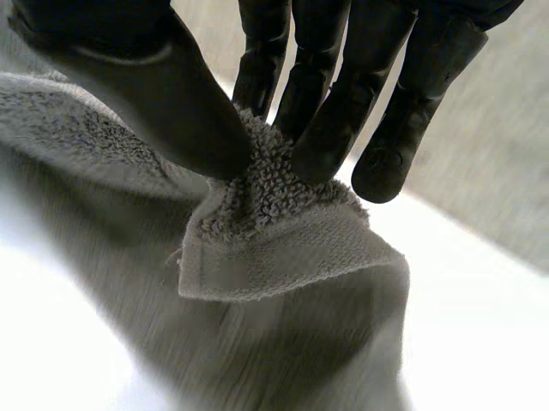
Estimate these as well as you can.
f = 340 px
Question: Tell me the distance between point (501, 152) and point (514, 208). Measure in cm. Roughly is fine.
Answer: 10 cm

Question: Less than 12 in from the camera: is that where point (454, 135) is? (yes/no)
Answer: No

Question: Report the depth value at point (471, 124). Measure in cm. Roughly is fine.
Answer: 58 cm

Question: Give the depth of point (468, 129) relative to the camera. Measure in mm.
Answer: 585 mm

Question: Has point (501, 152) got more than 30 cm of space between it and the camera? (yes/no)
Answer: Yes

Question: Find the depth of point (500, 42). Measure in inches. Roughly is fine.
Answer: 21 in

